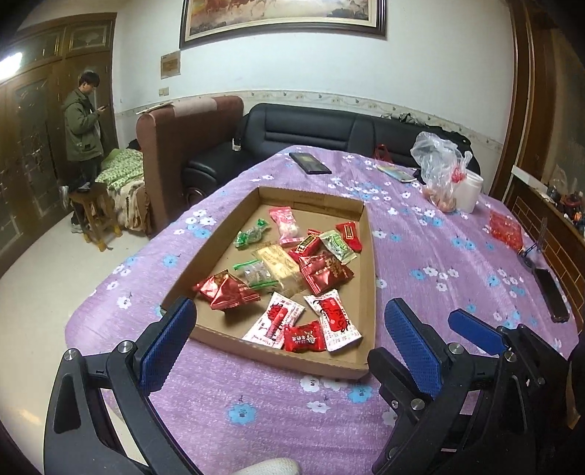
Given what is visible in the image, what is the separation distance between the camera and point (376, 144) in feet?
4.596

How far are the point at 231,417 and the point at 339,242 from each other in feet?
0.850

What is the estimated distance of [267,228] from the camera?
0.370m

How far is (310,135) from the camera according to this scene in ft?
4.999

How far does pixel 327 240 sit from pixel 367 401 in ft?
0.730

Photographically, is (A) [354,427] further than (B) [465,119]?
No

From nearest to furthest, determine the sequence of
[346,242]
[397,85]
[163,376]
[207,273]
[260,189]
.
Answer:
[163,376]
[207,273]
[346,242]
[260,189]
[397,85]

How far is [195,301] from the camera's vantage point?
0.244 metres

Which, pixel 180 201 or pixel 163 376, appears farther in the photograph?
pixel 180 201

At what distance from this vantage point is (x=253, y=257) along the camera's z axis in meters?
0.312

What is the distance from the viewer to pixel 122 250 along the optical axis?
4.550ft

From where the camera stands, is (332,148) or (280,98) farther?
(280,98)

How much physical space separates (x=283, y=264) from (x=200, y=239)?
0.458 ft

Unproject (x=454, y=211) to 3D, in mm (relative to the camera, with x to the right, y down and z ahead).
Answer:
(432, -70, 494)

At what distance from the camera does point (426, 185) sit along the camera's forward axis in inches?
19.90

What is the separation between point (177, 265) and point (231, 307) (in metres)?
0.120

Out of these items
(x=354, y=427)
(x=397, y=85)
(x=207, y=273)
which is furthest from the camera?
(x=397, y=85)

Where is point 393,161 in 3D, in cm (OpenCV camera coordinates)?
(67.7, -50.8, 137.0)

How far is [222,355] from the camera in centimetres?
19.6

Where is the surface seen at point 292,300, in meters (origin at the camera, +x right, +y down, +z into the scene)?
(0.000, 0.073, 0.257)

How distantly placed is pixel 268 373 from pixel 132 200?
5.341 ft

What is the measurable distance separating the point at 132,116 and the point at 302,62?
2245 mm

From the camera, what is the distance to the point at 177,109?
1.087 m
